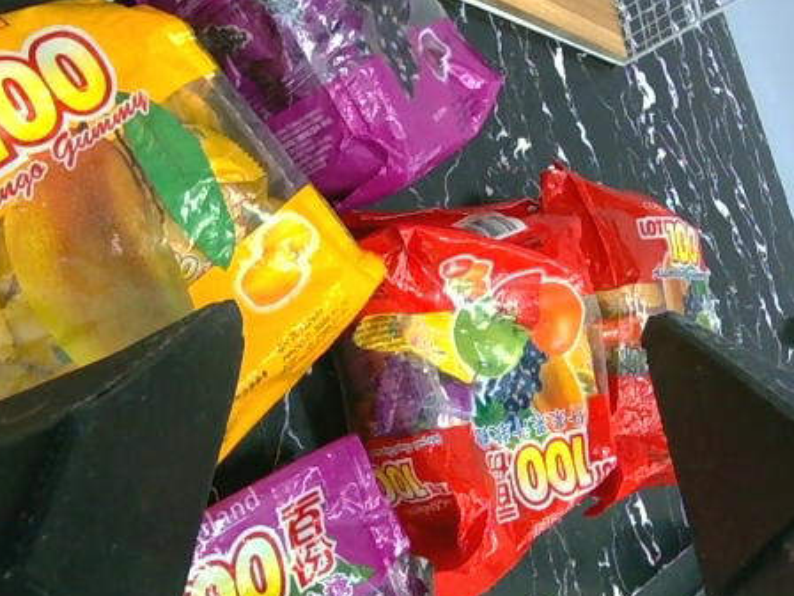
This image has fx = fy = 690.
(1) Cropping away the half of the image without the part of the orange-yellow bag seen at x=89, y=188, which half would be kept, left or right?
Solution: left
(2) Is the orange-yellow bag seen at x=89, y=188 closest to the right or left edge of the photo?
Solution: left
